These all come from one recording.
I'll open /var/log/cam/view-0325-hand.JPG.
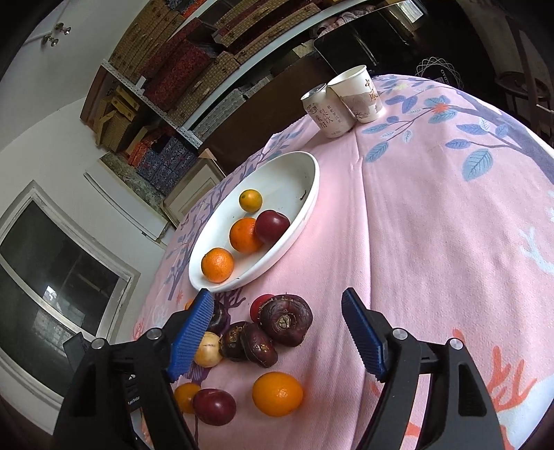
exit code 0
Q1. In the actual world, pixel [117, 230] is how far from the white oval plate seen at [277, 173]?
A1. about 141.1 cm

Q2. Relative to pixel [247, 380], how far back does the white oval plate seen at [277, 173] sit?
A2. about 19.7 cm

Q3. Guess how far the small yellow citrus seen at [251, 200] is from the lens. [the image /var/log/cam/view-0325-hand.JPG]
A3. about 32.8 cm

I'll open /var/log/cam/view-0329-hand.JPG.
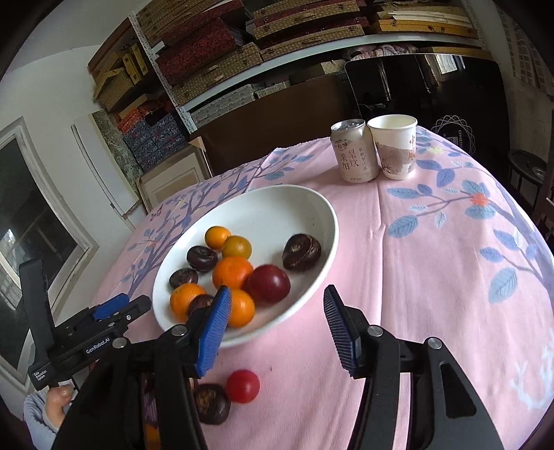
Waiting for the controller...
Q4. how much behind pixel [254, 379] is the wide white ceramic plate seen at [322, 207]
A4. about 11.2 cm

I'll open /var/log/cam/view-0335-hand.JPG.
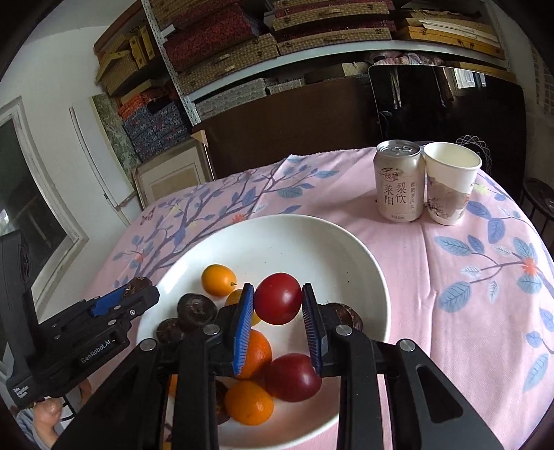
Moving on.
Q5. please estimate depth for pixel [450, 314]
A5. about 13.1 cm

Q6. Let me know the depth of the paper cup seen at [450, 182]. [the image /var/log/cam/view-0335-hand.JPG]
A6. about 16.3 cm

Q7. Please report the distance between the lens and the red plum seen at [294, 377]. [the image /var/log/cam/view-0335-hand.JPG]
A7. about 11.4 cm

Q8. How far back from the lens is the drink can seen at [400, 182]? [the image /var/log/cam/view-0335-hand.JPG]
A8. about 20.0 cm

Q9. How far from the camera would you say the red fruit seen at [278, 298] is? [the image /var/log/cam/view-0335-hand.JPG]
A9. about 11.5 cm

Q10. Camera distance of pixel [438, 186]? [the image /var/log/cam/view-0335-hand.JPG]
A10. about 18.0 cm

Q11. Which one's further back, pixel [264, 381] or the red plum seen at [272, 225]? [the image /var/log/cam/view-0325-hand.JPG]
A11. the red plum seen at [272, 225]

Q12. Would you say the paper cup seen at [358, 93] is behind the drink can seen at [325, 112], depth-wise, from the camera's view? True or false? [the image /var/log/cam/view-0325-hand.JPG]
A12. false

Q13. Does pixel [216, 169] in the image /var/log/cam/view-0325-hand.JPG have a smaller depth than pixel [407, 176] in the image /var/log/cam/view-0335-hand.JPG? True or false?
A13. false

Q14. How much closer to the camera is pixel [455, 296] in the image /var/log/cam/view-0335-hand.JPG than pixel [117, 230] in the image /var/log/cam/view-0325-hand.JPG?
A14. 105.6 cm

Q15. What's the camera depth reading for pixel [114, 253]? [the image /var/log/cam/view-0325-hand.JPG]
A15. about 113.7 cm

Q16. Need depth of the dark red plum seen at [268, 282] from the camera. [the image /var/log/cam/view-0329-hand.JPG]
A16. about 18.3 cm

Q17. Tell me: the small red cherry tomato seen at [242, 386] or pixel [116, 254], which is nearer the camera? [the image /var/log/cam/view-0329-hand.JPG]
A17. the small red cherry tomato seen at [242, 386]

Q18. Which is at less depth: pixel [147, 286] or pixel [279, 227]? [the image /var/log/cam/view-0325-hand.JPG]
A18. pixel [279, 227]

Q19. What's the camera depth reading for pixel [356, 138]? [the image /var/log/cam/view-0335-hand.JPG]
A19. about 86.6 cm

